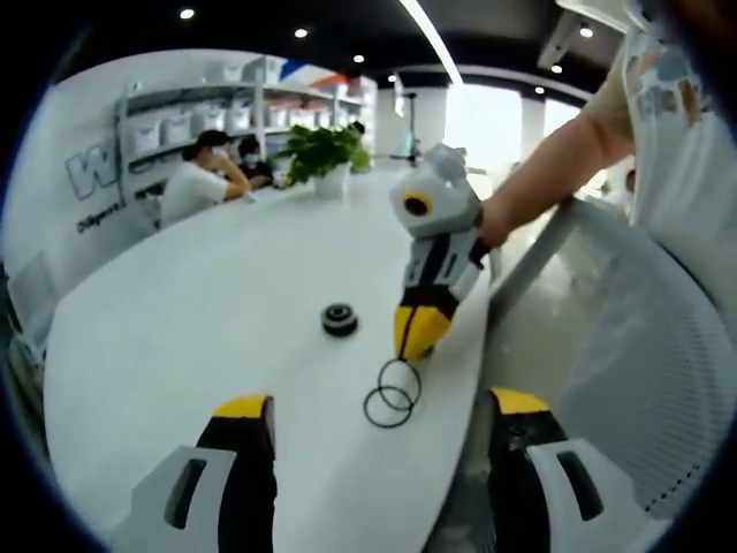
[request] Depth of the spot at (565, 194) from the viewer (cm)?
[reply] 23.2 centimetres, roughly.
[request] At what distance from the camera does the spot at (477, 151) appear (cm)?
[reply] 414.3 centimetres, roughly.
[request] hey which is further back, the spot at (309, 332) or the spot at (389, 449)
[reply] The spot at (309, 332) is the farther one.
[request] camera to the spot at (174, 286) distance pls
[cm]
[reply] Its depth is about 37.4 centimetres.
